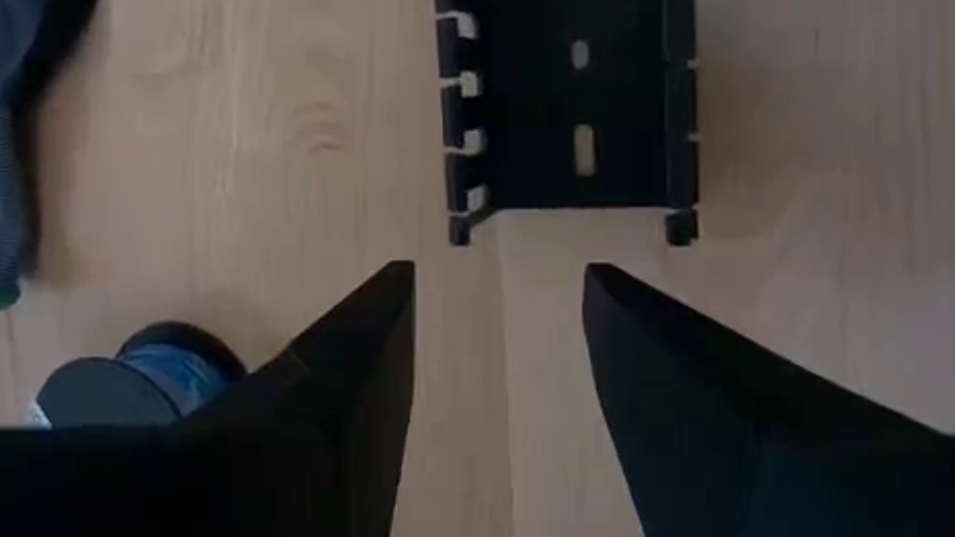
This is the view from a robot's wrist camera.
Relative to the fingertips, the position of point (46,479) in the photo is lower.
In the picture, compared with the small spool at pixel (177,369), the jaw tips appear higher.
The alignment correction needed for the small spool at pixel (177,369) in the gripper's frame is 9.8 centimeters left and 7.7 centimeters down.
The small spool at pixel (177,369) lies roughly 14.8 centimeters from the fingertips.
